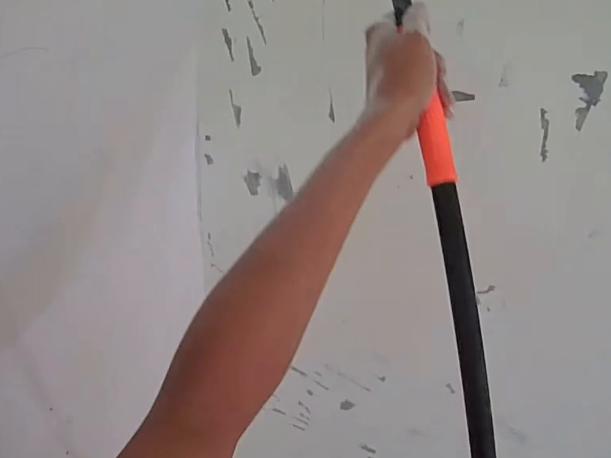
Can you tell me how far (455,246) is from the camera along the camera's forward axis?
381 millimetres

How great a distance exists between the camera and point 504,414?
0.747 meters

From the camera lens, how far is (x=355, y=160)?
14.01 inches

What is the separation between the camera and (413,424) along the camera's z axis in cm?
87.0

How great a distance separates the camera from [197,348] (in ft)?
1.091

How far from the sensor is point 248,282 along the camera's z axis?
0.342 metres

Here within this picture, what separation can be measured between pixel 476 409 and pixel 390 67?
28.6 cm

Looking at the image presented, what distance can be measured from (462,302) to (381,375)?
0.505m

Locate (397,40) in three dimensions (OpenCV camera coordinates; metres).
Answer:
(0.074, -0.155, 0.372)

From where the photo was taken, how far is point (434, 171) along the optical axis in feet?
1.281

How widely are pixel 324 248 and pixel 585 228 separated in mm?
371

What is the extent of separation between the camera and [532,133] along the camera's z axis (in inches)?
19.69

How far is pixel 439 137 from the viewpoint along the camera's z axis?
388 millimetres

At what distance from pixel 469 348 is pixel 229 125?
452 millimetres

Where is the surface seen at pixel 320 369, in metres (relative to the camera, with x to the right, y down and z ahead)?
(0.026, 0.266, 0.891)

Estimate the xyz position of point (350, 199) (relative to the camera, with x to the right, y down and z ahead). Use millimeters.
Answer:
(33, -22, 361)
